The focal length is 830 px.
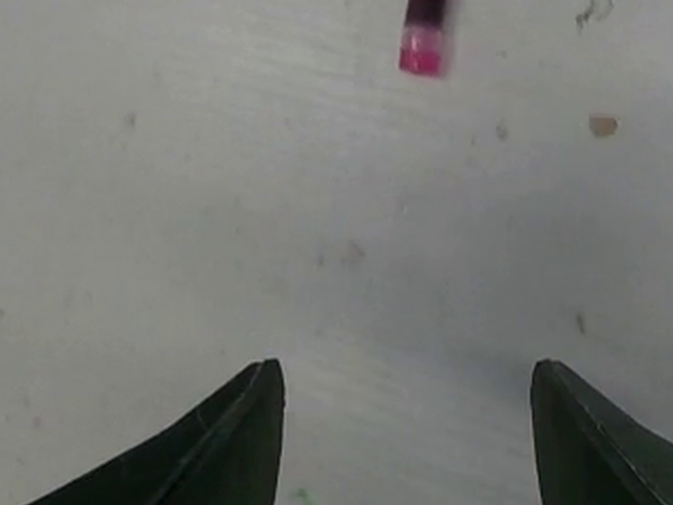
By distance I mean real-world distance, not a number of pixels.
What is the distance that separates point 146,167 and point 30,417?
0.084 m

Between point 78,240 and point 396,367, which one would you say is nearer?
point 396,367

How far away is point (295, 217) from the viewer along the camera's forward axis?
219mm

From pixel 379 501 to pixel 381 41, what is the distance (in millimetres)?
119

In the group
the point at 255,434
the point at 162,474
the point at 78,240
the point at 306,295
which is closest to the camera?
the point at 162,474

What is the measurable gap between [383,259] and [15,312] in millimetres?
115

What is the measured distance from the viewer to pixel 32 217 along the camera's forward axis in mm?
248

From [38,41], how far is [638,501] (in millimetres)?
213

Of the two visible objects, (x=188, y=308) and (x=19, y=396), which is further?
(x=19, y=396)

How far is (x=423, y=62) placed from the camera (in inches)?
7.82

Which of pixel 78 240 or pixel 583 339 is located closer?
pixel 583 339

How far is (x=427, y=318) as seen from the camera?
0.685 feet

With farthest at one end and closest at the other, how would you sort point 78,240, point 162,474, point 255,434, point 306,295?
point 78,240 > point 306,295 > point 255,434 > point 162,474

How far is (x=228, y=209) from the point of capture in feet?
0.739

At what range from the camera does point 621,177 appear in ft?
0.621

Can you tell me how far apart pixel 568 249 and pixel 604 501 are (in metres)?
0.110

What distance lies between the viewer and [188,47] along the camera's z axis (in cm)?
22.5

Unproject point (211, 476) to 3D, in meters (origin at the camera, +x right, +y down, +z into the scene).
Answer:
(-0.014, 0.026, 0.097)

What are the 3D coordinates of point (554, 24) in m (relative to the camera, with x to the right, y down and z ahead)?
(0.052, -0.054, 0.191)

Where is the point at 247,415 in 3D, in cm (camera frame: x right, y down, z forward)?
(-1.2, 2.2, 11.6)

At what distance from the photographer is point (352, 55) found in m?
0.209

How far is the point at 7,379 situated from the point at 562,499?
0.191 m

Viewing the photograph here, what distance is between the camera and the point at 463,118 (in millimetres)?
201
